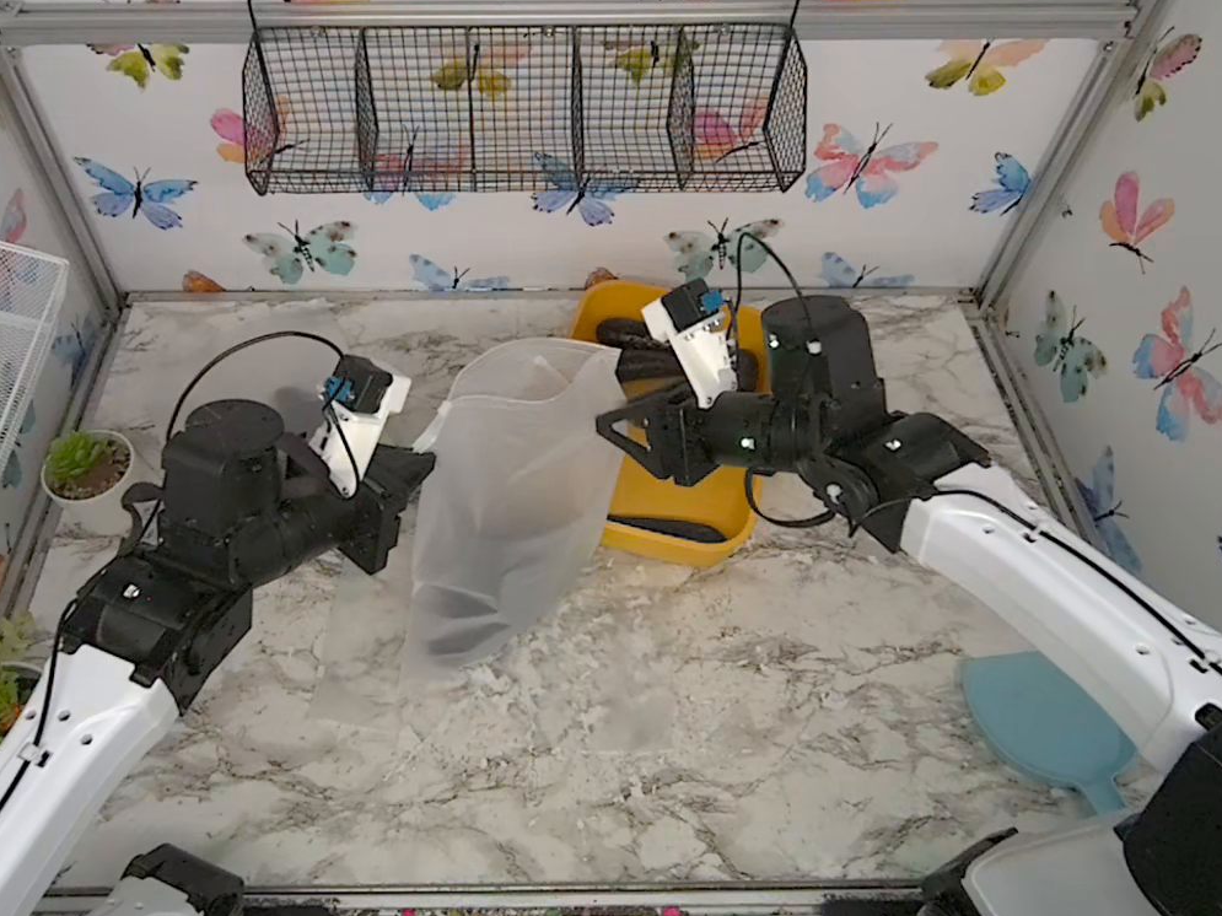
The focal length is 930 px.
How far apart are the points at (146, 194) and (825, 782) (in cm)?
99.8
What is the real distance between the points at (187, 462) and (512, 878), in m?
0.503
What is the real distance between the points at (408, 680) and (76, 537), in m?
0.405
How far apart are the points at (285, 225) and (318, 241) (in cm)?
4.8
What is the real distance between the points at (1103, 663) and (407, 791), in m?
0.585
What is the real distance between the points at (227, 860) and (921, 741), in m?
0.640
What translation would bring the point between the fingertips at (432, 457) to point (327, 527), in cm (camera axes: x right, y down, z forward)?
-6.3, 3.9, -10.1
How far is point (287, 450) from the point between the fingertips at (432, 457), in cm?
17.9
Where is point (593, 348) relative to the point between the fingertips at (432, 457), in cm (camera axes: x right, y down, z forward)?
13.4, -8.9, 8.5
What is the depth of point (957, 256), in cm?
122.7
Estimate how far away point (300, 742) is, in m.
0.866
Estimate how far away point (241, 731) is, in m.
0.875
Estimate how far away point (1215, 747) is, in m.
0.415
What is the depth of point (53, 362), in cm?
116.9
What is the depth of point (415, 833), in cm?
81.7
